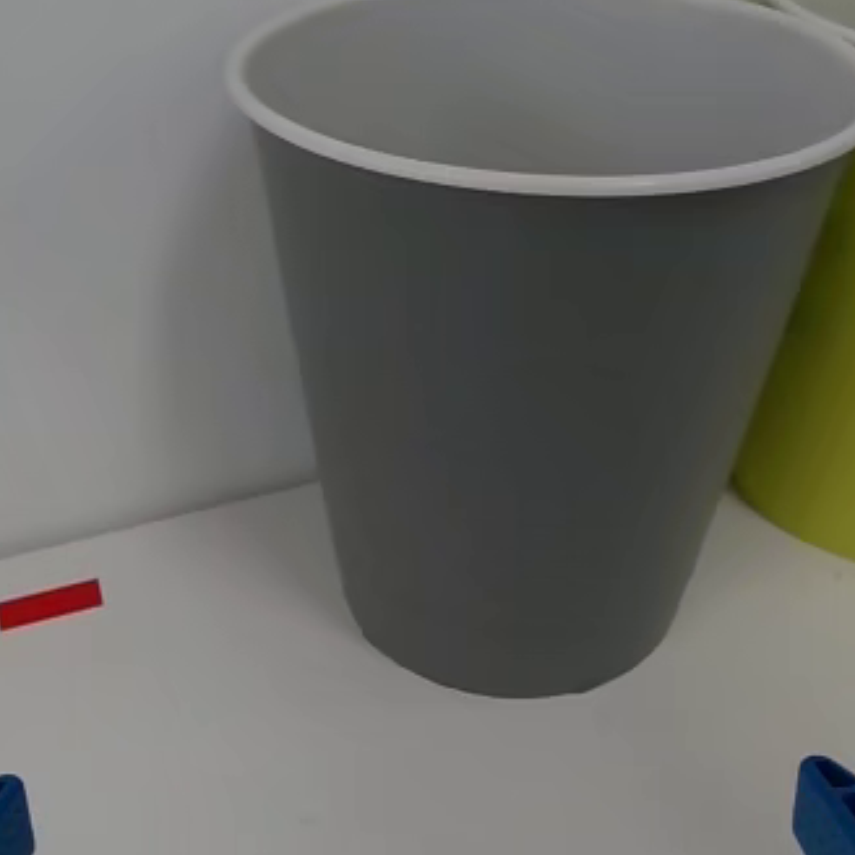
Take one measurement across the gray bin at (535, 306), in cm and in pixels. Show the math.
Actual span ≈ 17.0 cm
Edge pixels: (303, 381), (804, 269)
Span in pixels = √((804 - 303)² + (381 - 269)²) = 513 px
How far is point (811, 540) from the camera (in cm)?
48.7
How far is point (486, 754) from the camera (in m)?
0.396
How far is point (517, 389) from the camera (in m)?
0.307
